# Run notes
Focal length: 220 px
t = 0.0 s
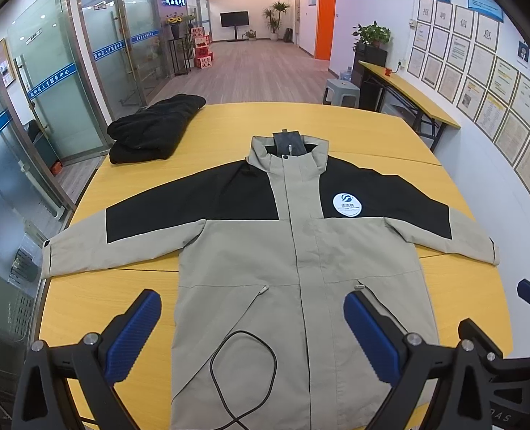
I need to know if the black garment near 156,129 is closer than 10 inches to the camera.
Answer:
No
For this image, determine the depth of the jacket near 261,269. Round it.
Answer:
18 inches
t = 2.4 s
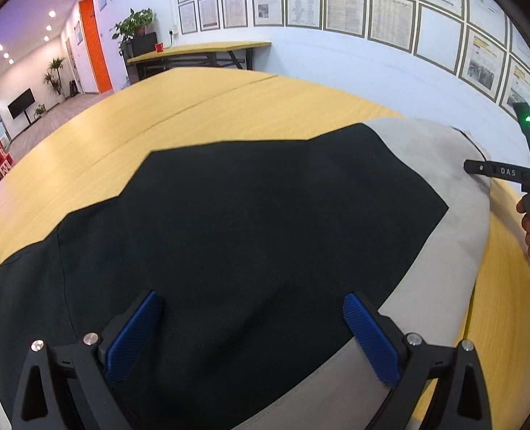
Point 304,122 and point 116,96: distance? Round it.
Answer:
20 inches
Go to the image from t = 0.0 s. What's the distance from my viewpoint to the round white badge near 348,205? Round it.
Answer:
22 inches
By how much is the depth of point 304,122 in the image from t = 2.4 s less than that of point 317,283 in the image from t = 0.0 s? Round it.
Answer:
7 inches
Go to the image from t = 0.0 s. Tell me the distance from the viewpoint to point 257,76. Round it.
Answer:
126 inches
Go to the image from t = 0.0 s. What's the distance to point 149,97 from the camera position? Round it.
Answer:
108 inches
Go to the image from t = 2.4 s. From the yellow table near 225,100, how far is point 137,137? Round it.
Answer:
6 inches
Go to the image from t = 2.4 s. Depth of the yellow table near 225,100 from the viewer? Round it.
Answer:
12 inches
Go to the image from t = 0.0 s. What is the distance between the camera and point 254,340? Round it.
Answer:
14 inches
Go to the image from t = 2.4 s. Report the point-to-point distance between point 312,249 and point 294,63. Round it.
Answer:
56 inches
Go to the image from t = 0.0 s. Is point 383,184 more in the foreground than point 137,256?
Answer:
No
